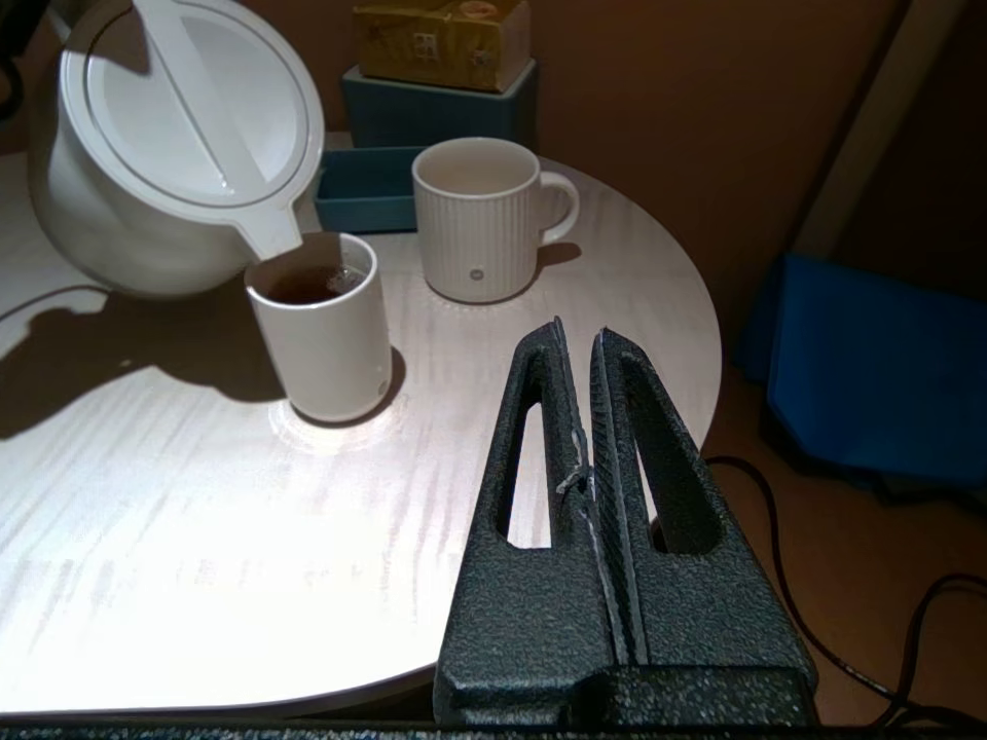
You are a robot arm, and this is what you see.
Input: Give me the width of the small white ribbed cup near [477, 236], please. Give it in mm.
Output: About 123mm, judging by the image.
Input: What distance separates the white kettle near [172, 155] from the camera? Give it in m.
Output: 0.286m or so.
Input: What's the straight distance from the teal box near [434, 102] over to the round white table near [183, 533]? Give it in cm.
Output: Around 41.1cm.
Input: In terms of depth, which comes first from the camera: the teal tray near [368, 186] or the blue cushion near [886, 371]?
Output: Going with the teal tray.
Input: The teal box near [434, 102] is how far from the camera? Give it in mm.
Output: Estimated at 583mm.
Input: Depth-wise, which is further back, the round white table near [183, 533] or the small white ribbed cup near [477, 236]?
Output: the small white ribbed cup
